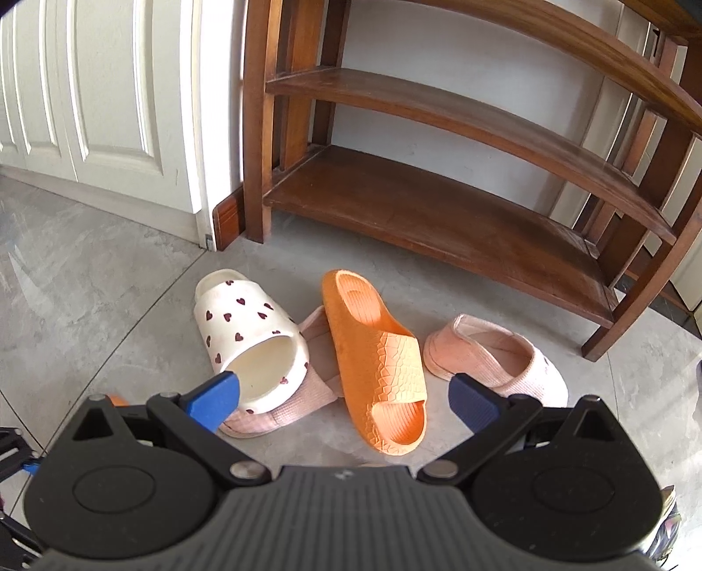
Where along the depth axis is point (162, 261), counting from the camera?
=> 511 mm
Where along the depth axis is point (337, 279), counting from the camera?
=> 414 mm
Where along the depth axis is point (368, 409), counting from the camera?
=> 303 mm
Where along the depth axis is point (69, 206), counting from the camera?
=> 595 mm
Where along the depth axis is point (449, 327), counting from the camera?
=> 437 mm
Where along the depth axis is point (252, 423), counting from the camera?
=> 322 mm
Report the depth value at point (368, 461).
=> 343 mm
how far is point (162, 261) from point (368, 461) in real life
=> 454 mm
